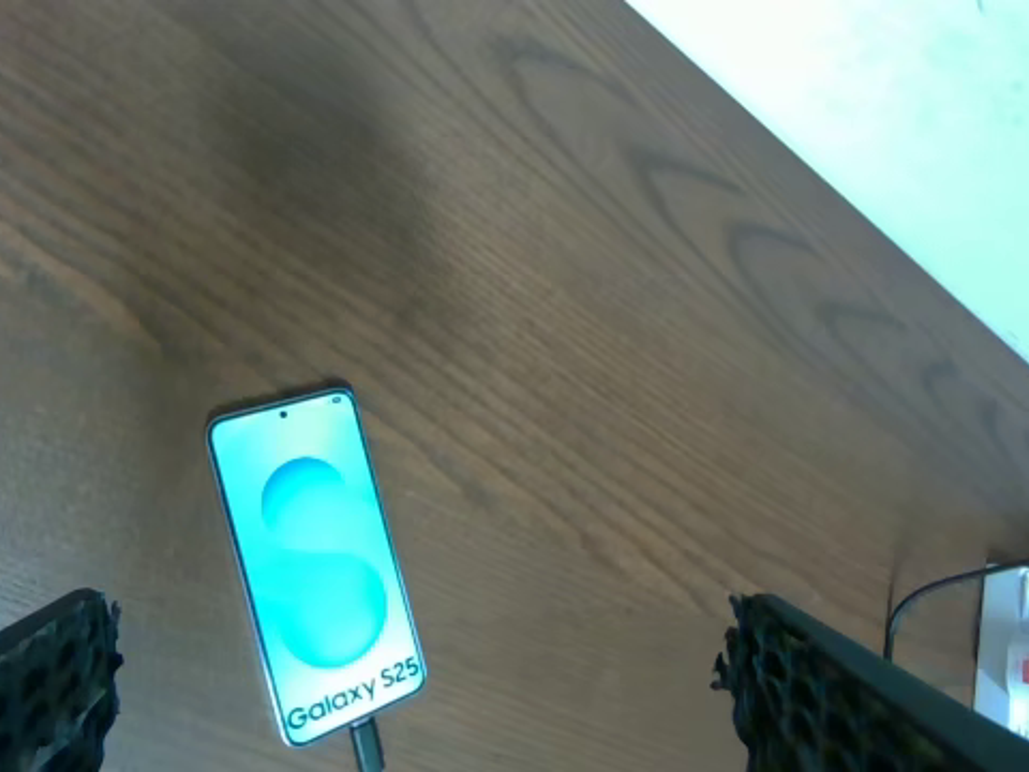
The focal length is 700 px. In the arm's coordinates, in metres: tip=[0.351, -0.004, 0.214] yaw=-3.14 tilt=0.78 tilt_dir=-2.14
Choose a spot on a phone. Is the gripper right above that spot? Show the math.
Phone: pixel (344, 665)
Spot straight below the gripper: (162, 550)
Error right in the picture ~ 0.079 m
Error up in the picture ~ -0.050 m
Picture right, in the arm's axes = (cos(yaw), sin(yaw)) = (cos(-3.14), sin(-3.14)) = (-1.000, -0.002)
Picture up, in the arm's axes = (-sin(yaw), cos(yaw)) = (0.002, -1.000)
Move = error right * picture right + error up * picture up = 0.079 * (-1.000, -0.002) + (-0.050) * (0.002, -1.000) = (-0.079, 0.050) m
Target = tip + move = (0.351, -0.004) + (-0.079, 0.050) = (0.272, 0.046) m
Distance to move = sqrt((-0.079)**2 + 0.050**2) = 0.093 m
Lined up (within 0.02 m)? 0.093 >= 0.02, so no
